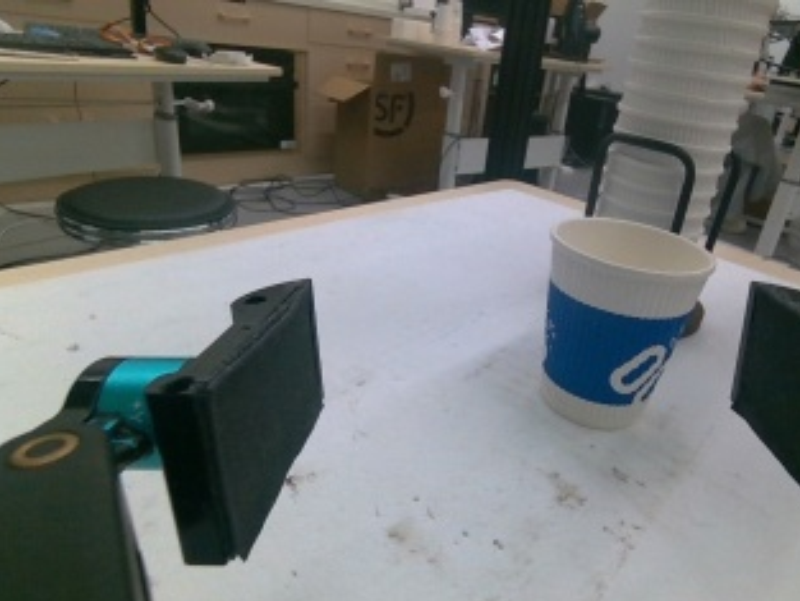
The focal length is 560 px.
How wide should I open the fingers to get around the cup @ (630, 272), in cm? Tell me briefly.
The real-world width of the cup @ (630, 272) is close to 6.4 centimeters.

Measure the cup @ (630, 272) for me, longest side. Give it in cm. Tell me briefly.
At its longest, the cup @ (630, 272) measures roughly 11.0 centimeters.

